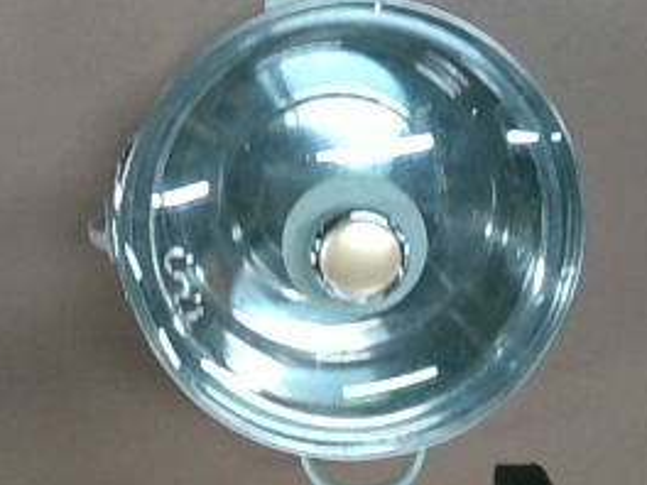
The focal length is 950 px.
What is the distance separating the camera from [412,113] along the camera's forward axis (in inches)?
22.47

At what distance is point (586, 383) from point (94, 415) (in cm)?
33.0

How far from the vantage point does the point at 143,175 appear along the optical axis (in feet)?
1.617

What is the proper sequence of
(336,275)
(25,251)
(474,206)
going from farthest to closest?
(25,251)
(474,206)
(336,275)

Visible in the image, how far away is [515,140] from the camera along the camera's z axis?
0.524 m

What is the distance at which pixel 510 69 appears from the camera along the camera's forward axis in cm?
49.0

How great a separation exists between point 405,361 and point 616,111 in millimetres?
222

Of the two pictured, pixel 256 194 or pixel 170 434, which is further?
pixel 170 434

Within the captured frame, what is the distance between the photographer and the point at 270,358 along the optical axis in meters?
0.537

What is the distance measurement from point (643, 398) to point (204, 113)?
14.17 inches

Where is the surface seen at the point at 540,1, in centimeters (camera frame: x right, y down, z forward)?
(13.9, -15.5, 60.3)

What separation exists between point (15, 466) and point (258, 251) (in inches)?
9.25

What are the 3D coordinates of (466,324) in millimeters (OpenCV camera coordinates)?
(80, 45, 545)

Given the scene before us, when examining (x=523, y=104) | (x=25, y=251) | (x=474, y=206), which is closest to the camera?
(x=523, y=104)

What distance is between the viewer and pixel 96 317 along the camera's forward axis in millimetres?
629

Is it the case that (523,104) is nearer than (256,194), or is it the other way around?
(523,104)

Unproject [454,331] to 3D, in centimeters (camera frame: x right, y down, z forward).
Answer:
(7.3, 4.9, 54.9)

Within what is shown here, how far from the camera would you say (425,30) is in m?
0.484

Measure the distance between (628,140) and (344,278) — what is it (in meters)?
0.277

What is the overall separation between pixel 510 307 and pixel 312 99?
0.169m

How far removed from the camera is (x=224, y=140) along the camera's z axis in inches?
21.58

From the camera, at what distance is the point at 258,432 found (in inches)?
19.85
